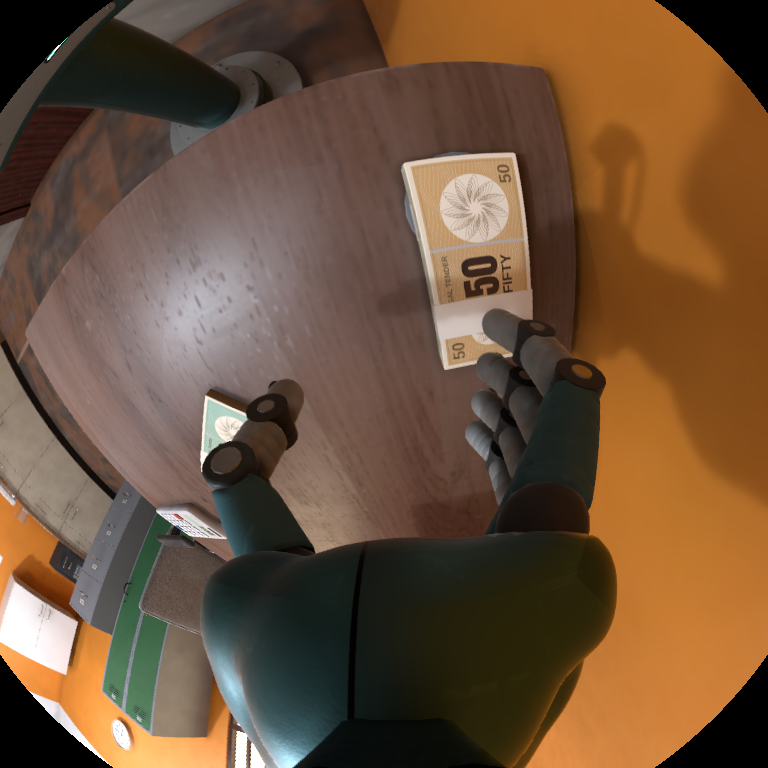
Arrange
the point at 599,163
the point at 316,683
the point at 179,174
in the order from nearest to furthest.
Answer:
1. the point at 316,683
2. the point at 599,163
3. the point at 179,174

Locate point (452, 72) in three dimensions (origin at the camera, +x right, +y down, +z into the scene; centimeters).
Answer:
(4.3, -19.8, 9.6)

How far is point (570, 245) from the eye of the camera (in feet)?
0.536

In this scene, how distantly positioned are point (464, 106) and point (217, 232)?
18.8cm

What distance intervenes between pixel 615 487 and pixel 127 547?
251.3 cm

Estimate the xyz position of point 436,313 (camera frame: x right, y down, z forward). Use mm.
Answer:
(33, -45, 174)

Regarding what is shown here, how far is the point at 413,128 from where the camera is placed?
124mm

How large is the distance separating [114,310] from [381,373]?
27.3 centimetres

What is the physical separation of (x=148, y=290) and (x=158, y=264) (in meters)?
0.028

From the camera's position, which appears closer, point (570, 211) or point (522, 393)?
point (522, 393)

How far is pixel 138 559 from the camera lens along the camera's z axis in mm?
1189

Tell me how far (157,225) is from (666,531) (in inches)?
16.66

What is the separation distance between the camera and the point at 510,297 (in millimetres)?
167

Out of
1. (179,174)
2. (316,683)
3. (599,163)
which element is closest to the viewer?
(316,683)

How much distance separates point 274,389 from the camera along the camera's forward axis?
132mm

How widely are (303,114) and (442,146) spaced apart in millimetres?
91

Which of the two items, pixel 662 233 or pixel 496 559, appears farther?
pixel 662 233

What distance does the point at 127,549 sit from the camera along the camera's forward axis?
1.173 metres

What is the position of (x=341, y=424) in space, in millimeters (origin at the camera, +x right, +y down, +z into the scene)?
(-40, 38, 261)

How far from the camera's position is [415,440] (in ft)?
0.901

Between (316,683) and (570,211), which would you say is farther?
(570,211)

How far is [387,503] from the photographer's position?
34.3cm

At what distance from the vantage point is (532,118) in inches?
4.36
